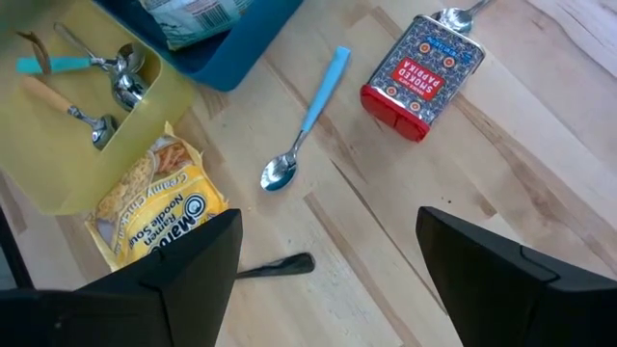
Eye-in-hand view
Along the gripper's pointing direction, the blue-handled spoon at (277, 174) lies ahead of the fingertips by 7.1 inches.
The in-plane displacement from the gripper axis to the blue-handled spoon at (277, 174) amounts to 1.5 inches to the left and 2.0 inches down.
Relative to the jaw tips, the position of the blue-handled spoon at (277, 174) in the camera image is higher.
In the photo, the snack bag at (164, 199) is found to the left of the gripper.
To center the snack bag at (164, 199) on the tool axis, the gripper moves 5.6 inches to the left and 2.8 inches down.
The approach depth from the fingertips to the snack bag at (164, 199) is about 6.6 inches.
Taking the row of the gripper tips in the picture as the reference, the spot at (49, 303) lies below it.
